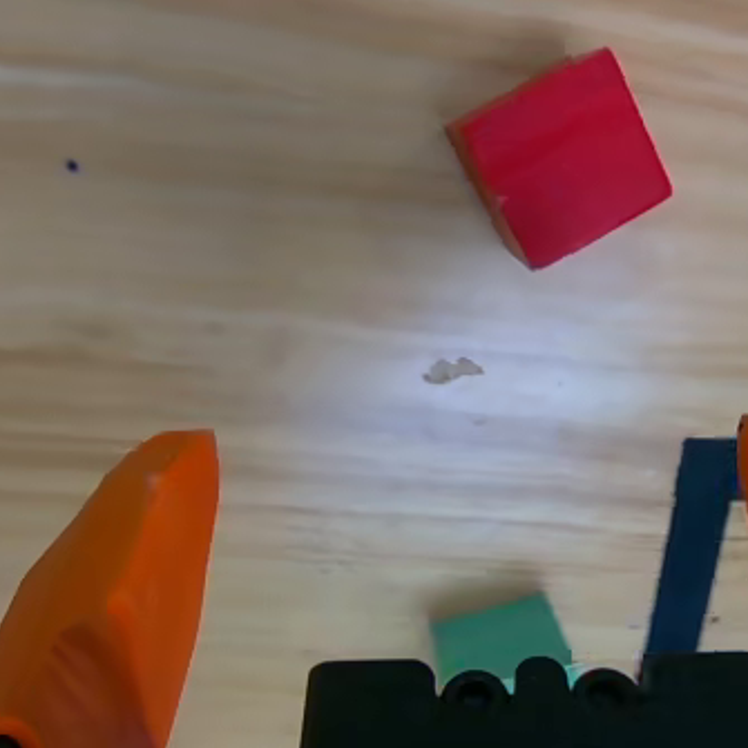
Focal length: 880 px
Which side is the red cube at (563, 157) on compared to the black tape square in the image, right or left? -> Left.
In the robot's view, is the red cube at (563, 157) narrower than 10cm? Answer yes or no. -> Yes.
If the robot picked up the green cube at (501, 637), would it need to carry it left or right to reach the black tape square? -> Right.
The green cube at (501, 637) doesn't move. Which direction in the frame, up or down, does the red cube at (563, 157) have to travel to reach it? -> Down.
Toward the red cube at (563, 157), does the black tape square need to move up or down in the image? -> Up.
